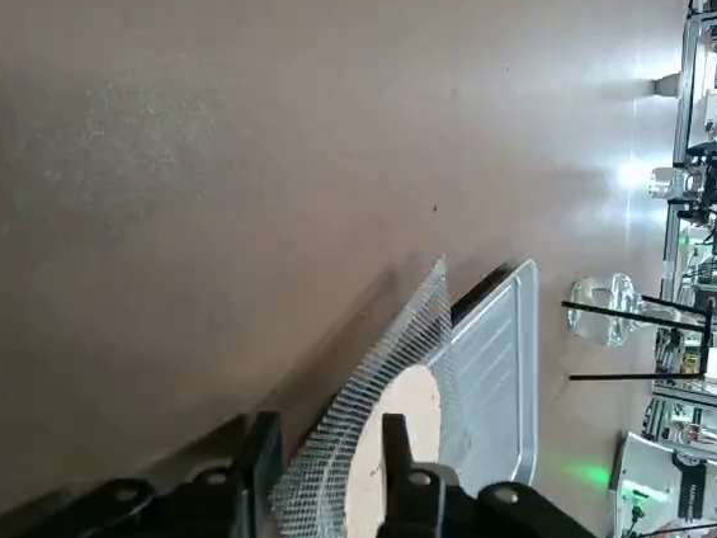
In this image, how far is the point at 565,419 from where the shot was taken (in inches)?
21.93

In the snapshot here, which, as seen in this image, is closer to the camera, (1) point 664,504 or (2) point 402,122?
(2) point 402,122

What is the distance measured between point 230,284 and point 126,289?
3.2cm

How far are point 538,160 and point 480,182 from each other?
11.6cm

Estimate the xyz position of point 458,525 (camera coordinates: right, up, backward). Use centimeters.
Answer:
(2.0, -5.2, -9.7)

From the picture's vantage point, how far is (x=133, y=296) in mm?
122

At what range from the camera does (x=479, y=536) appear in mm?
96

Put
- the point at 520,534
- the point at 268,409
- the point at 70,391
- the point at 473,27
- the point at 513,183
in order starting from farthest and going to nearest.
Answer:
the point at 513,183 → the point at 473,27 → the point at 268,409 → the point at 70,391 → the point at 520,534

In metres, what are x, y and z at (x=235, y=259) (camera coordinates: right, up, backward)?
(-0.037, 0.003, -0.147)

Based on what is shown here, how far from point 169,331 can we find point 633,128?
0.830m

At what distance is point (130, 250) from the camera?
0.120 m

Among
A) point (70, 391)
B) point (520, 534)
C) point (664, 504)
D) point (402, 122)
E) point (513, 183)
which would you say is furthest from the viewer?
point (664, 504)

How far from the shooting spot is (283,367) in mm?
168

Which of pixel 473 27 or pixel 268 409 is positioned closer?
pixel 268 409

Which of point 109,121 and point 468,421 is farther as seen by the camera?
point 468,421

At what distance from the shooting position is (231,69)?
0.459 ft

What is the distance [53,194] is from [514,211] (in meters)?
0.301

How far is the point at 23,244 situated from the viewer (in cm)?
10.1

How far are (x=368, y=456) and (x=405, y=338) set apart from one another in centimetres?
5.1

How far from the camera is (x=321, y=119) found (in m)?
0.173

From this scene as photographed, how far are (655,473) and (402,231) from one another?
100.0cm

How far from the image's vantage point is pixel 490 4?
0.282 metres

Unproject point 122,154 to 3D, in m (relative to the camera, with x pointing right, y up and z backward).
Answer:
(-0.056, 0.027, -0.116)
